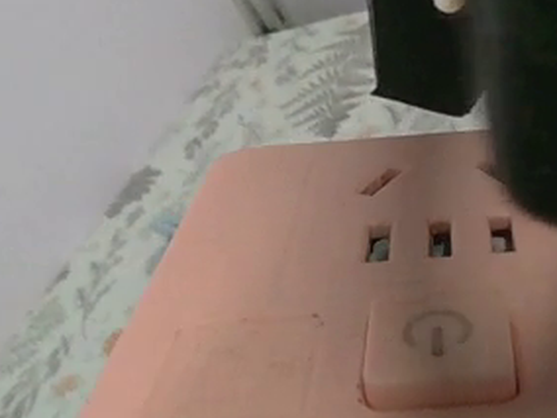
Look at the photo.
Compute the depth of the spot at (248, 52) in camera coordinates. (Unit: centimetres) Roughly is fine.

about 80 centimetres

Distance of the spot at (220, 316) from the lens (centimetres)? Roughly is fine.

about 8 centimetres

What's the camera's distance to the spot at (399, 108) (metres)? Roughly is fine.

about 0.59 metres

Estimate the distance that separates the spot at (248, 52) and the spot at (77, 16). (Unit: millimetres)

about 161 millimetres

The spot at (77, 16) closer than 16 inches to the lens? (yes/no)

no

